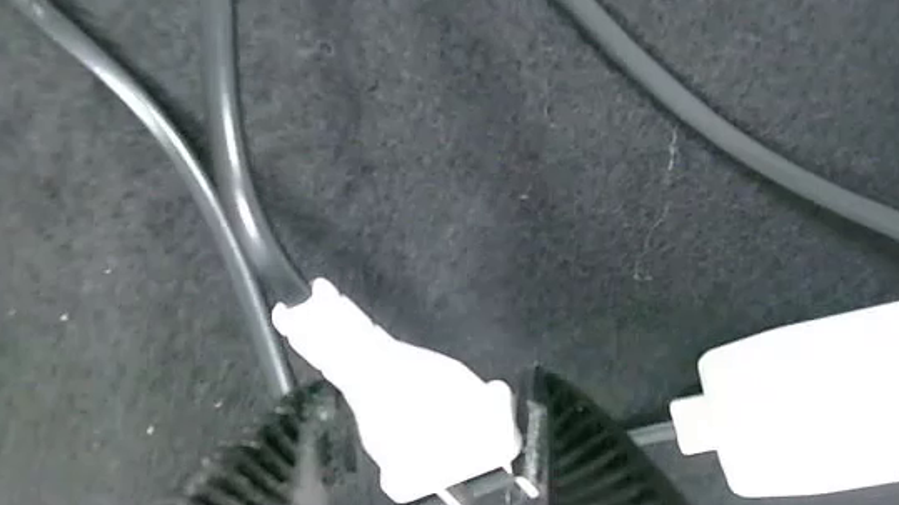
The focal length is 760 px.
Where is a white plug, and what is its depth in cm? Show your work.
Pixel: (853, 399)
Edges: (814, 320), (844, 489)
Apparent size = √((844 − 814)² + (489 − 320)²) = 172 px
Real size ≈ 3.2 cm
Distance from the camera = focal length × real size ÷ apparent size = 760 × 3.2 ÷ 172 = 14.1 cm
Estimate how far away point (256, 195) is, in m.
0.141
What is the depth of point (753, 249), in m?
0.148
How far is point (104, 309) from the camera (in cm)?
15.6
